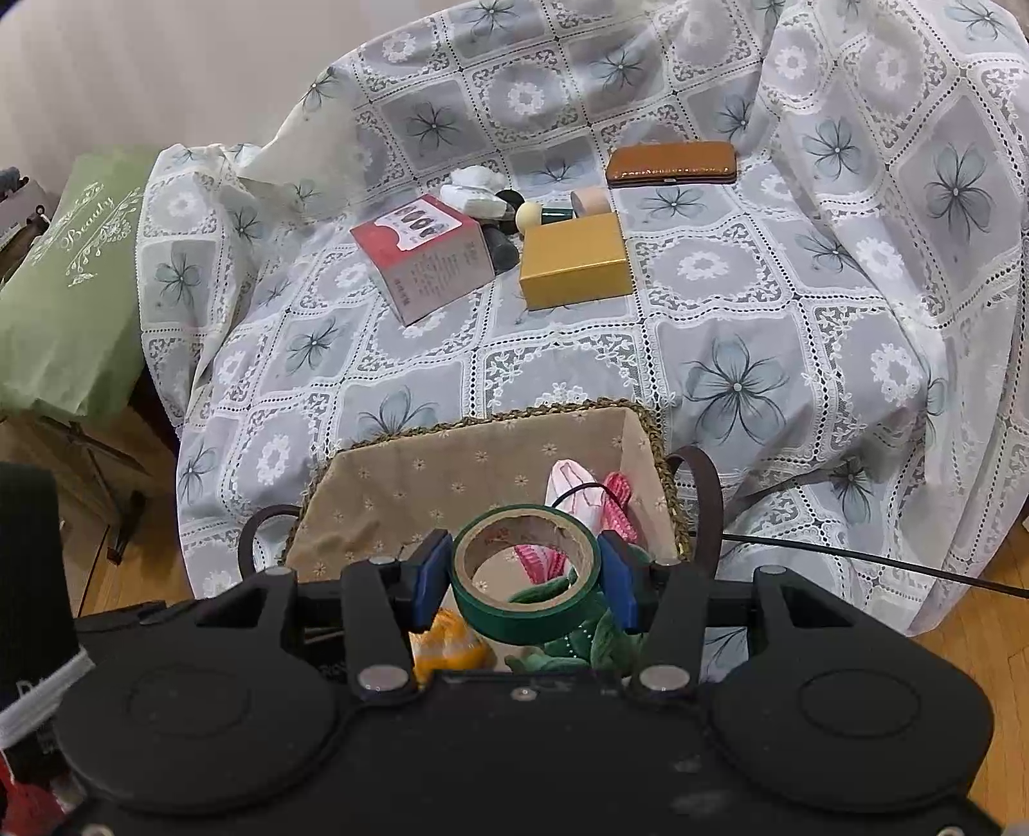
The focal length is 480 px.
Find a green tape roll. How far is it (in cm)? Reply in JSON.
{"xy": [509, 527], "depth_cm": 15.7}
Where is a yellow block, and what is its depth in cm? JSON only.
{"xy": [577, 259], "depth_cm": 35.8}
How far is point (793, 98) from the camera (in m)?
0.356
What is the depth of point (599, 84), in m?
0.464
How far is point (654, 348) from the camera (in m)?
0.313
